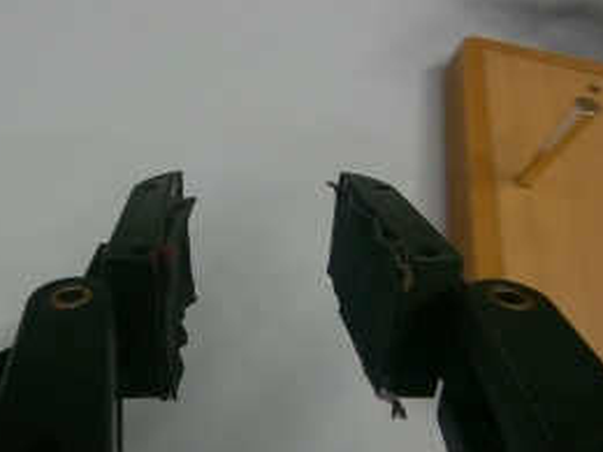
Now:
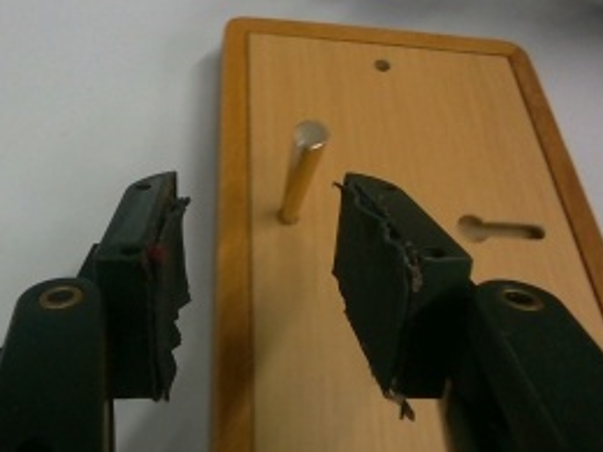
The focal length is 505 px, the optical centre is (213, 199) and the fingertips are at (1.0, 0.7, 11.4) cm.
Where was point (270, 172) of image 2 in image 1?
[506, 148]
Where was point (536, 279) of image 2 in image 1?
out of view
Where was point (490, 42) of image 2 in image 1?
out of view
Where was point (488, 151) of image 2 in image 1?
out of view
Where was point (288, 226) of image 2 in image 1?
[526, 189]
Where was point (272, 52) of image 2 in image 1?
[502, 65]
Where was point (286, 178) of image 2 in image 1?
[535, 148]
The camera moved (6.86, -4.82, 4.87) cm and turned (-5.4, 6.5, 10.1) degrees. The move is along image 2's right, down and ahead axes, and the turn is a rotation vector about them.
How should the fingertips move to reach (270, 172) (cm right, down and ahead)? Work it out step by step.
Match in image 1: (506, 148)
Lens distortion: small
Corrected for the turn = (506, 148) rotated by (5.4, -6.5, -10.1) degrees = (422, 60)
Parallax in x = 422 - 270 = 152 px
Pixels from centre = 422 - 213 = 209 px
Depth = (focal length * move right - pixels from centre * move ahead) / parallax = (505 * 6.86 - 209 * 4.87) / 152 = (3464.3 - 1017.83) / 152 = 2446.47 / 152 = 16.1 cm
Right of the camera = (x - centre x) * depth / focal length = (270 - 213) * 16.1 / 505 = 1.8 cm
Down from the camera = (y - centre y) * depth / focal length = (172 - 199) * 16.1 / 505 = -0.9 cm
Offset = (right, down, depth) - fingertips = (1.8, -0.9, 16.1) - (1.0, 0.7, 11.4) = (0.8, -1.6, 4.7) cm
Would the fingertips close on that exact spot? no
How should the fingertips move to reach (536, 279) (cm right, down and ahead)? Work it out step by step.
Match in image 1: out of view, so can't triangulate
Depth by eye: about 14.7 cm
Right of the camera = (x - centre x) * depth / focal length = (536 - 213) * 14.7 / 505 = 9.4 cm
Down from the camera = (y - centre y) * depth / focal length = (279 - 199) * 14.7 / 505 = 2.3 cm
Offset = (right, down, depth) - fingertips = (9.4, 2.3, 14.7) - (1.0, 0.7, 11.4) = (8.4, 1.6, 3.3) cm
Would the fingertips close on that exact spot? no
